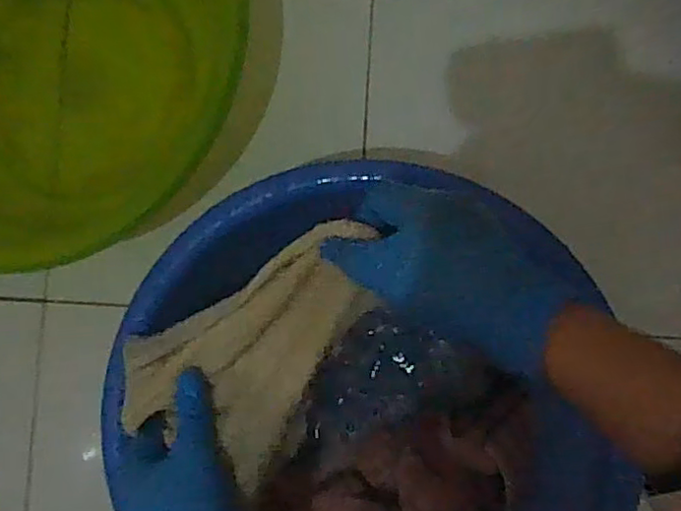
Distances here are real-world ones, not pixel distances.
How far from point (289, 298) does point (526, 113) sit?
1.032ft

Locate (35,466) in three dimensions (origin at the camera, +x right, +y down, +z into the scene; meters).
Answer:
(-0.297, 0.205, 0.570)

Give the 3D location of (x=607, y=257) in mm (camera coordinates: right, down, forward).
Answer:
(230, 3, 556)

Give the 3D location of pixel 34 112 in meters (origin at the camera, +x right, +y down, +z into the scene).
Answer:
(-0.308, -0.142, 0.610)

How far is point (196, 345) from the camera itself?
1.289 feet

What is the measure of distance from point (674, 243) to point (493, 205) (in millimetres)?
212

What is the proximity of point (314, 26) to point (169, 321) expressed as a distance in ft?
1.053

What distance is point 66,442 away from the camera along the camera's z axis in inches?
23.52

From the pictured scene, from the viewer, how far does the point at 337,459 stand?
50.4 cm

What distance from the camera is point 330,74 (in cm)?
58.3

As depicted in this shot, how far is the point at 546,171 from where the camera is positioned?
1.866 ft

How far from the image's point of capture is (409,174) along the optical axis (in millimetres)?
434

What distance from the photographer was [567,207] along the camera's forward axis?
0.566 metres

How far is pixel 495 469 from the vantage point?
1.527ft

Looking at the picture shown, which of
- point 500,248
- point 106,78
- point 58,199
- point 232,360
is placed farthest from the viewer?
point 106,78

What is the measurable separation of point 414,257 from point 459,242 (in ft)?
0.107

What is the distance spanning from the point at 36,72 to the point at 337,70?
0.997 ft

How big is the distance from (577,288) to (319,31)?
13.30 inches

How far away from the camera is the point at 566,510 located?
43.0 centimetres

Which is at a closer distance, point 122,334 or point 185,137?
point 122,334

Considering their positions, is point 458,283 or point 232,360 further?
point 458,283

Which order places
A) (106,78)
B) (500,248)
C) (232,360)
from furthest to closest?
(106,78) > (500,248) > (232,360)

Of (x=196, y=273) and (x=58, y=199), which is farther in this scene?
(x=58, y=199)
